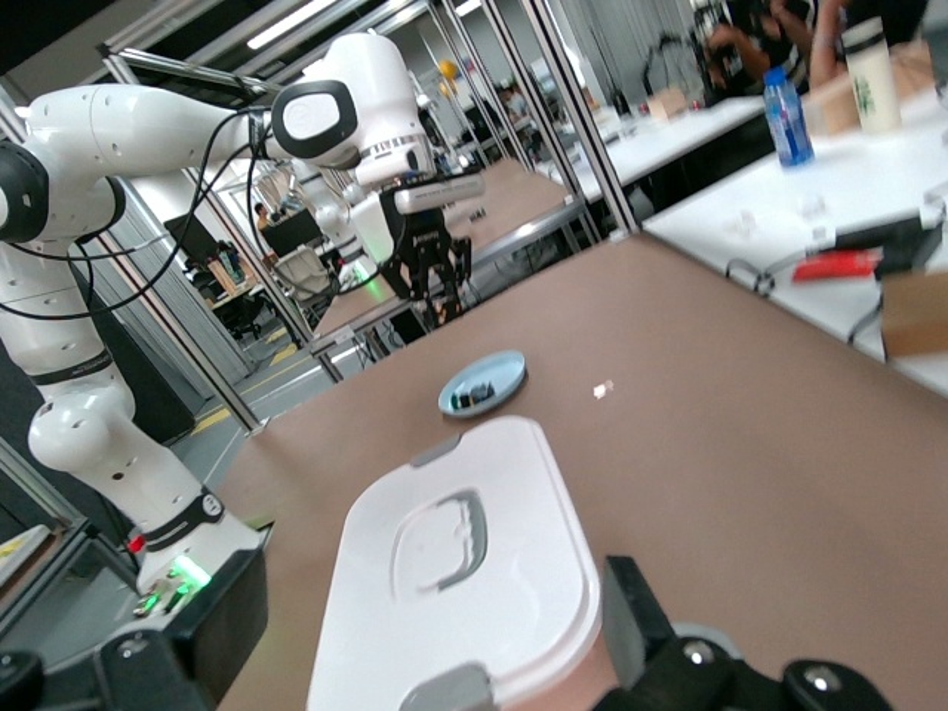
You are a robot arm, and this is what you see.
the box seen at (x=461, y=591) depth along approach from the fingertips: 0.26 meters
